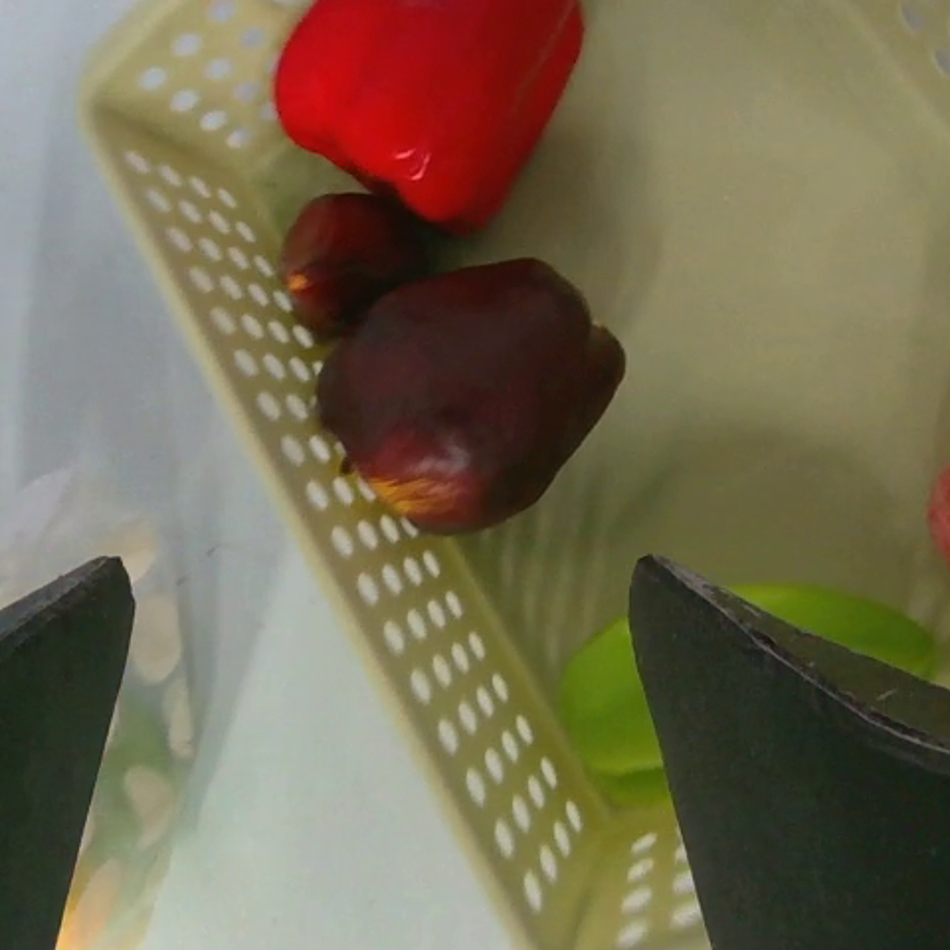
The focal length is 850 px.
Prompt: How far in the gripper's pointing direction does the red pepper lie beyond the fingertips?
Response: About 14.5cm along the axis.

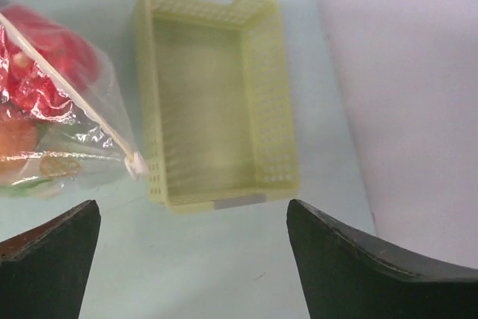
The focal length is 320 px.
Prompt: How far in the gripper's pointing direction does the red toy pepper lie beyond the fingertips?
Response: About 8.5cm along the axis.

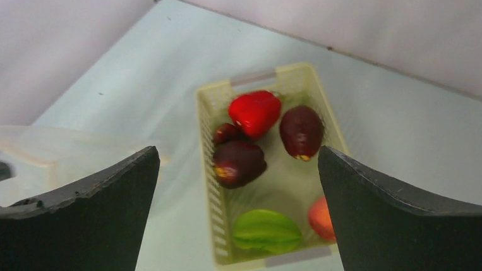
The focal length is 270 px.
Prompt: How far in the gripper's pointing direction does the pale yellow basket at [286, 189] lie beyond the fingertips?
Response: About 11.4cm along the axis.

